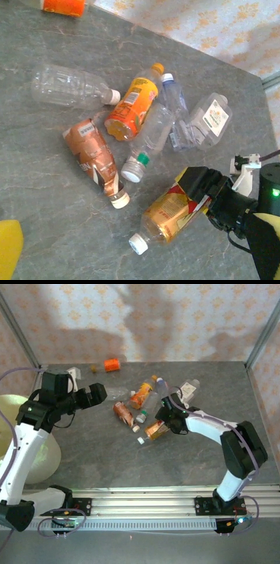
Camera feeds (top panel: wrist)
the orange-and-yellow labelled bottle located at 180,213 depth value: 0.382 metres.
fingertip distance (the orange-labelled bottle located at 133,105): 0.352 metres.
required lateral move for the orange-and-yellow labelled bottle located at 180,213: Right.
